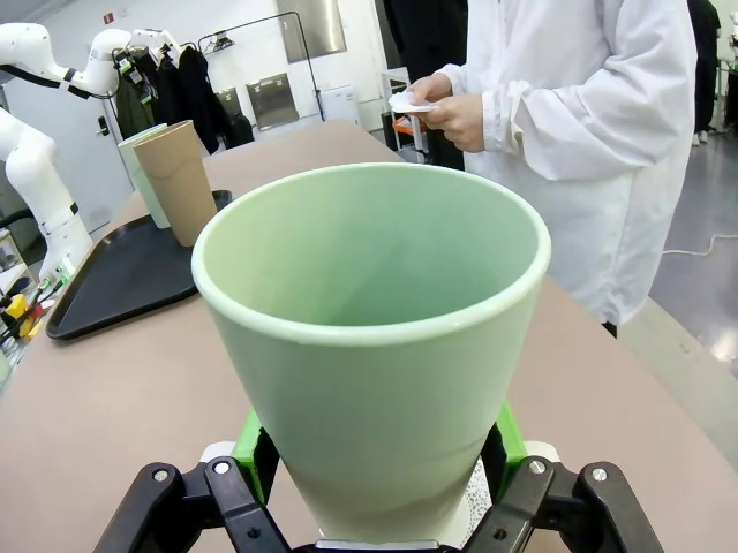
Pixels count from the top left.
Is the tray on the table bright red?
No, the tray is black.
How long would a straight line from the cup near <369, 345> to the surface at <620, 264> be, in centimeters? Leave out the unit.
62.1
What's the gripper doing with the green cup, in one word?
Holding
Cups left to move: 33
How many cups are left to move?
There are 33 cups left to move.
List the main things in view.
Cups, black tray, table, gripper, white robot arm, person in white, clothes rack
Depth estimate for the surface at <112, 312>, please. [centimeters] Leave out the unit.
41.9
